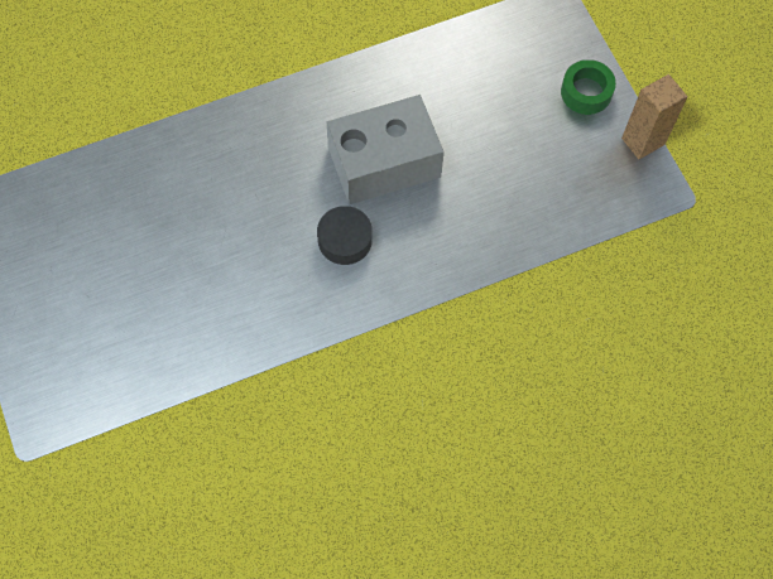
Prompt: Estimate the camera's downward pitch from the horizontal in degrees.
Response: 67 degrees

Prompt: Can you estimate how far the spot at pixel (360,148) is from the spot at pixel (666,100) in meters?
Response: 0.272 metres

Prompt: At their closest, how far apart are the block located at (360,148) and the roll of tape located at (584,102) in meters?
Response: 0.139 metres

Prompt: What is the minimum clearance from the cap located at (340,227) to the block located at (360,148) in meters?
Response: 0.011 metres

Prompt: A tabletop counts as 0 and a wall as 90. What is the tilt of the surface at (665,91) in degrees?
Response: 0 degrees

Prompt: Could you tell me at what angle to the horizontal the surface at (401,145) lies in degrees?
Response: 0 degrees

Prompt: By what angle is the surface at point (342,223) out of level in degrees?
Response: 0 degrees

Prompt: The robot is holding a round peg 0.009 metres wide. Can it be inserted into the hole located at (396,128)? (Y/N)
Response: Y

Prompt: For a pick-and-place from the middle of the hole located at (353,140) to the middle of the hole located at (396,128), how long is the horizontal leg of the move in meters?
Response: 0.040 metres

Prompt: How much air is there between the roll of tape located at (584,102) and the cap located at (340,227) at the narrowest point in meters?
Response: 0.229 metres

